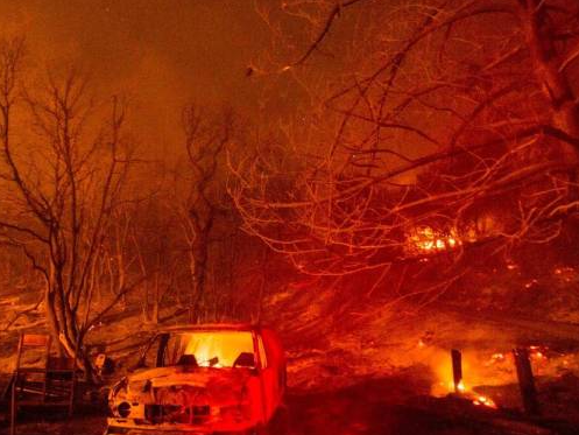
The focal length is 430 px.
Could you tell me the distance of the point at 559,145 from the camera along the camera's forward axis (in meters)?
6.89

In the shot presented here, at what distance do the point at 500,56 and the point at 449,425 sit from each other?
650cm

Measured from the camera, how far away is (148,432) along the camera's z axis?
5.03 m

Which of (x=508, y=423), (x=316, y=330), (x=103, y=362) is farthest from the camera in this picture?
(x=316, y=330)

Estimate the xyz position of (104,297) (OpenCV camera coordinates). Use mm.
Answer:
(-16785, 7285, 37417)

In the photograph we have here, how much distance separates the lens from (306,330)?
22108 mm

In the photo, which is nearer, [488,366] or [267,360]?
[267,360]

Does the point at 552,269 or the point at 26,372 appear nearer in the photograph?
the point at 26,372

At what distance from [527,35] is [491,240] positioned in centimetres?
322

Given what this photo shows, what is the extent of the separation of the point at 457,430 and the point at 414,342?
931 cm

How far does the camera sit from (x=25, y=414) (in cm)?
826

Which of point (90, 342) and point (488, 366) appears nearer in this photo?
point (488, 366)

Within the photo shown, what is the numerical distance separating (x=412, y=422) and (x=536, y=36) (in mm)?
6816

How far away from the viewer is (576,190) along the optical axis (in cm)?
676

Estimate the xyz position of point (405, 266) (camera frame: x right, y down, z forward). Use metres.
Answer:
(1.65, 0.72, 6.47)

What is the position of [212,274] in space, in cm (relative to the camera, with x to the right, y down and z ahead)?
(-529, 391, 2905)

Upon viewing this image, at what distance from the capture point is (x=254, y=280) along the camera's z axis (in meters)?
31.9

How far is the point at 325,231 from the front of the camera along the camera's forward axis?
18.5 feet

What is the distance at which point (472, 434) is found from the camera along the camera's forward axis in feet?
25.5

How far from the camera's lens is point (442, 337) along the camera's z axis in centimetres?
1668

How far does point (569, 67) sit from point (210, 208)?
14578mm

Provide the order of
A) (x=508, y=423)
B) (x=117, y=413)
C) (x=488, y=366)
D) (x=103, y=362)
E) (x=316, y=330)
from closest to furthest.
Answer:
(x=117, y=413) < (x=103, y=362) < (x=508, y=423) < (x=488, y=366) < (x=316, y=330)

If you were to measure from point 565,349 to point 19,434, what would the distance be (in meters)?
13.9
